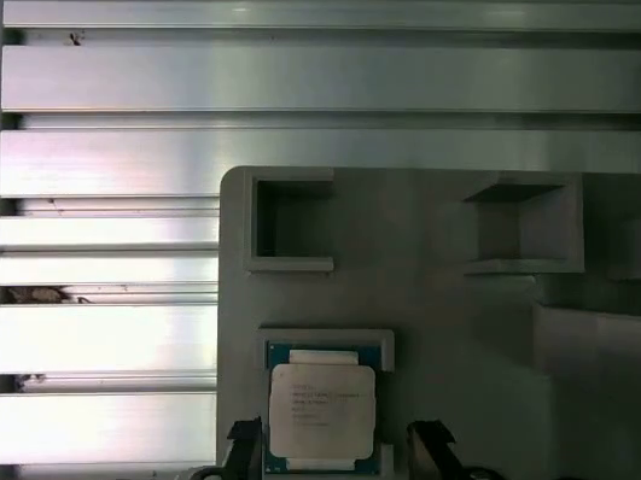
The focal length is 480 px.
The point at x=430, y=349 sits 8 in from the camera.
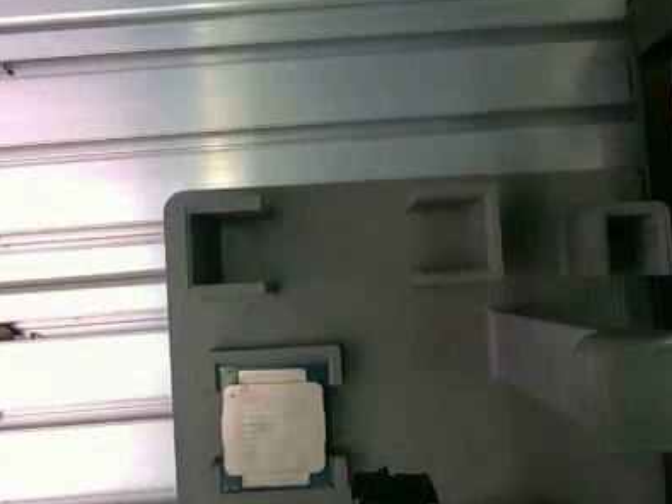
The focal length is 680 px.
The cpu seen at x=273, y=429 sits 11 in from the camera.
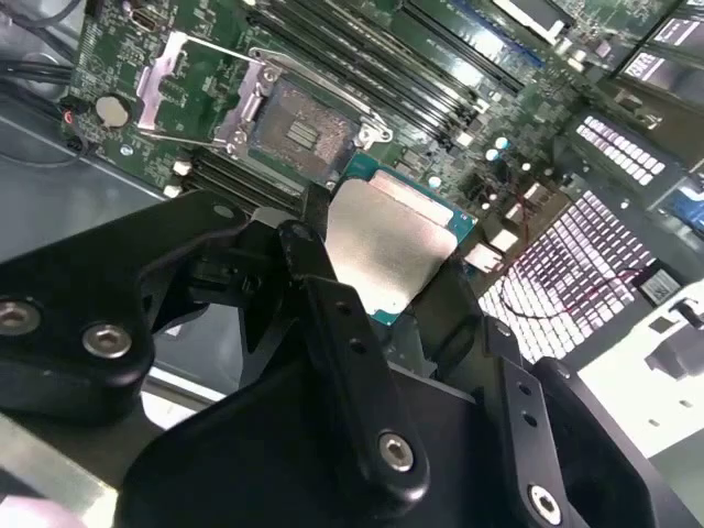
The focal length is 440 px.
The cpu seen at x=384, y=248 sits 6 in from the camera.
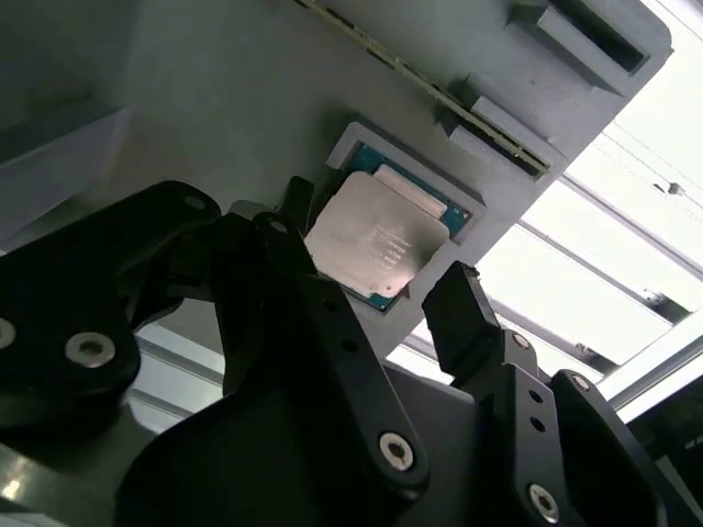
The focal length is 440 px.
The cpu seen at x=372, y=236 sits 6 in from the camera.
